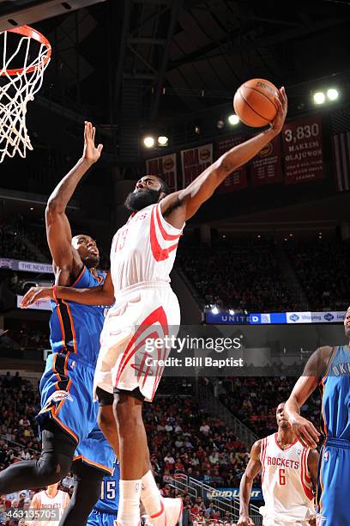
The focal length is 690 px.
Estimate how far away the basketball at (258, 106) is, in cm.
365.2
